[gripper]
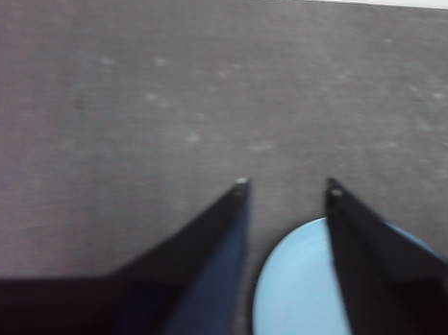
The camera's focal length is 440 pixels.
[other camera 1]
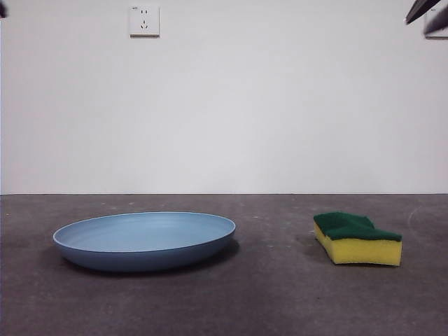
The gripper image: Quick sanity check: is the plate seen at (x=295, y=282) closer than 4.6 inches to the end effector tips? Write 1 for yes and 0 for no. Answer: 0
